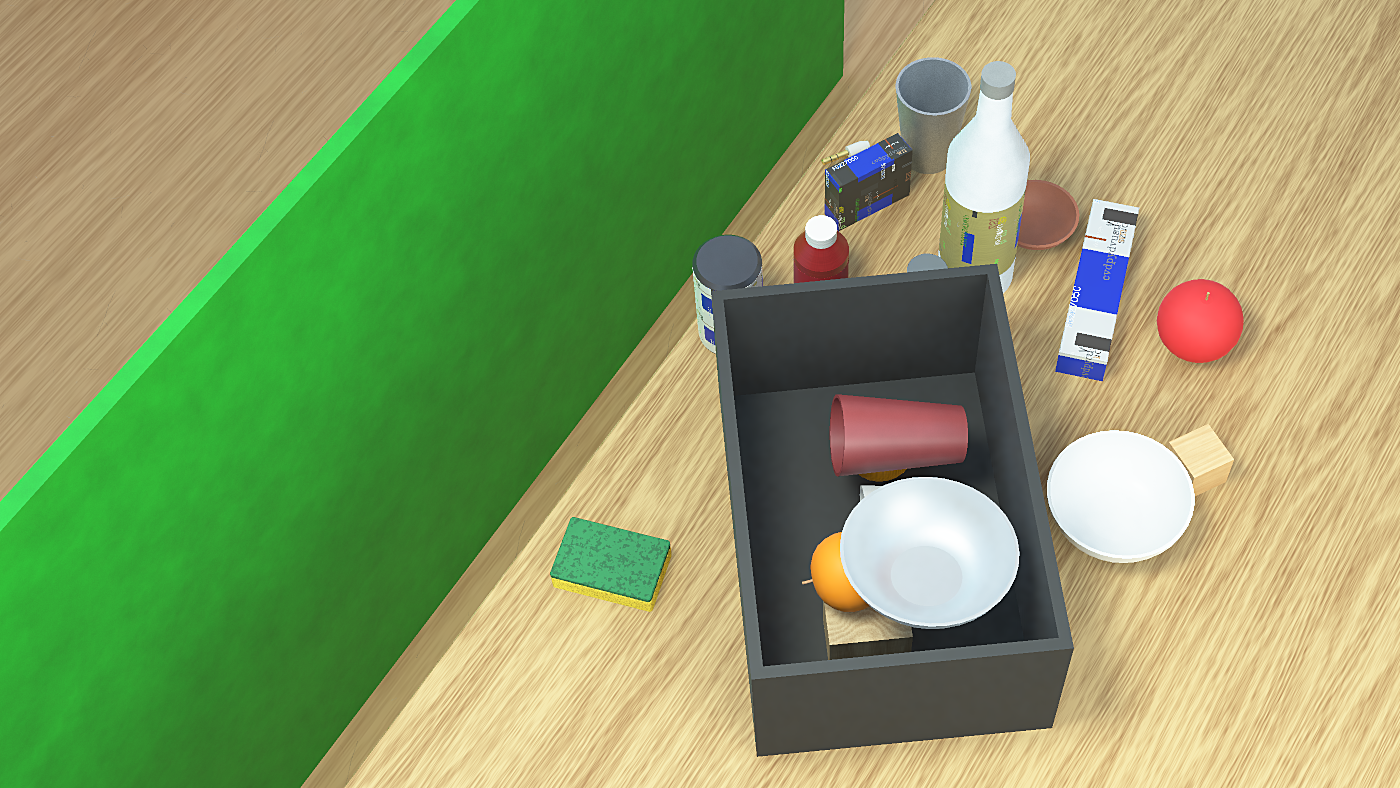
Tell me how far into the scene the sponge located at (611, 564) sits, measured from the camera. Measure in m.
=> Around 1.79 m
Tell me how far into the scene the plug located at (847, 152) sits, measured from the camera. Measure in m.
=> Around 2.04 m
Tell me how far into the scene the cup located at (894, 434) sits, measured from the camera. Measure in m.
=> Around 1.73 m
